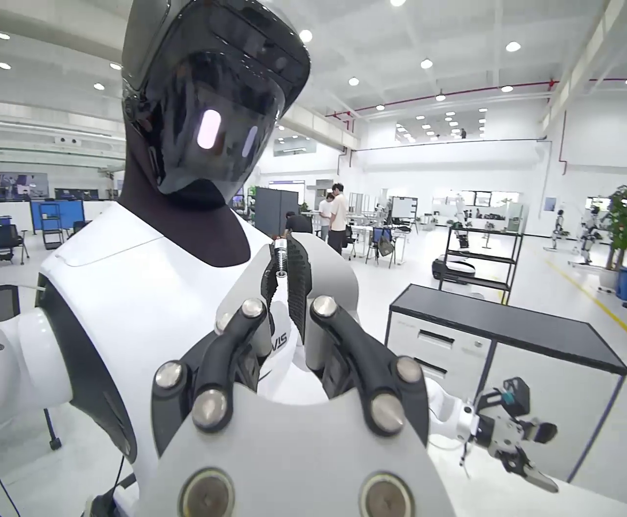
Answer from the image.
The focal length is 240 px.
Determine the distance from the spot at 80,428 to the spot at 65,123.
1) 1.52 m
2) 6.49 m
3) 3.14 m
4) 13.42 m
Answer:
2) 6.49 m
Please report the distance between the lens and the spot at 79,23.
1) 2.74 m
2) 4.75 m
3) 8.22 m
4) 1.58 m
Answer:
1) 2.74 m
Given the spot at 65,123 and the spot at 70,423, return the one farther from the camera.
1) the spot at 70,423
2) the spot at 65,123
Answer:
2) the spot at 65,123
From the viewpoint of this shot, is the spot at 246,133 under 0.1 m away?
1) Yes
2) No
Answer:
2) No
Is the spot at 80,428 set back farther from the camera than the spot at 287,320?
1) No
2) Yes
Answer:
2) Yes
At what distance from the camera does the spot at 90,172 appear?
1) 5.45 m
2) 3.12 m
Answer:
1) 5.45 m
